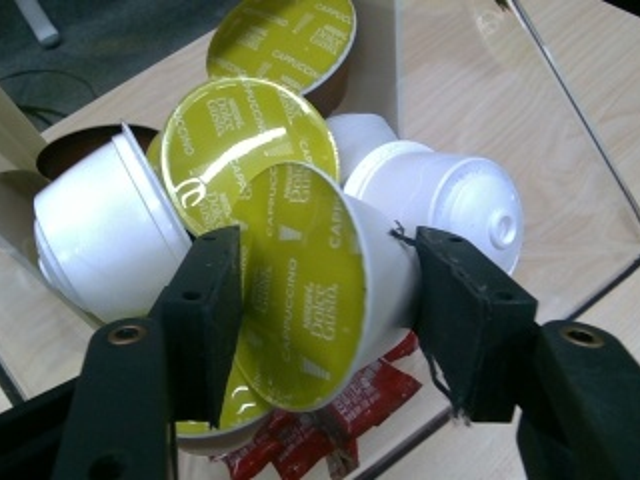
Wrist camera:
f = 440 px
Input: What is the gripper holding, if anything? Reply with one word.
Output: Pod
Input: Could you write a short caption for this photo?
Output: A gripper closes around a cappuccino pod above a pile of similar pods.
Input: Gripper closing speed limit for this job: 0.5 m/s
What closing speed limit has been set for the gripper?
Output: 0.5 m/s
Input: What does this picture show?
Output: A dark two-fingered gripper has a white pod with a yellow-green lid between its fingers, with more pods and some red packets beneath it on a light wood-look surface.
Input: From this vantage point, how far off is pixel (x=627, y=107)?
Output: 39.0 cm
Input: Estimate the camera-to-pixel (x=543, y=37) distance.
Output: 43.3 cm
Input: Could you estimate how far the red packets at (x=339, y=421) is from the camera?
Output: 17.3 cm
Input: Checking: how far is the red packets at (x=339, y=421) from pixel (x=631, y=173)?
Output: 32.6 cm
